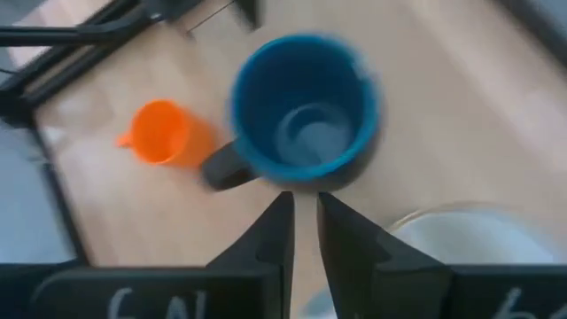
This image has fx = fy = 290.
1. Tell me the distance from the viewpoint to point (285, 85). Use mm. Digits only.
208
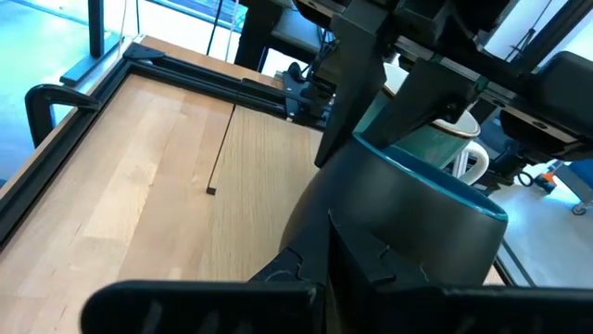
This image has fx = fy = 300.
2. Tell me the distance from the viewpoint to point (177, 171). Use mm. Digits only.
421
